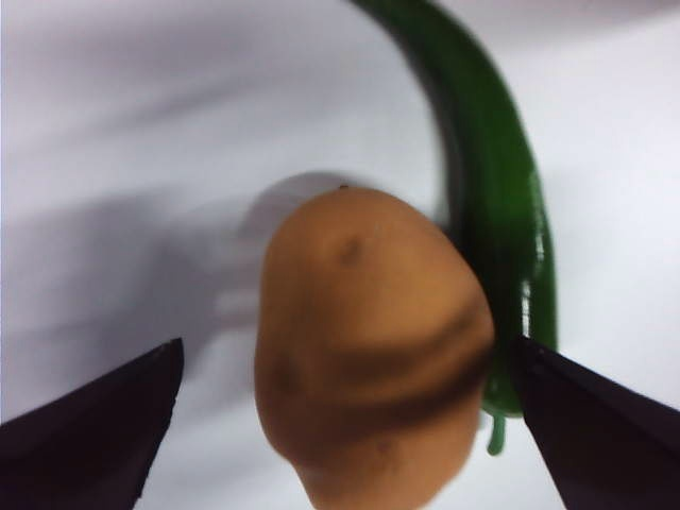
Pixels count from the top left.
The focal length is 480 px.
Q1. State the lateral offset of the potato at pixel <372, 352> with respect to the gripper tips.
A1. 0.6 cm right.

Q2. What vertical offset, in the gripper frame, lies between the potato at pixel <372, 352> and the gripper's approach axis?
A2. 1.0 cm up.

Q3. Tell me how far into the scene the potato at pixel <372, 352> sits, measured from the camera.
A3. 11.4 cm.

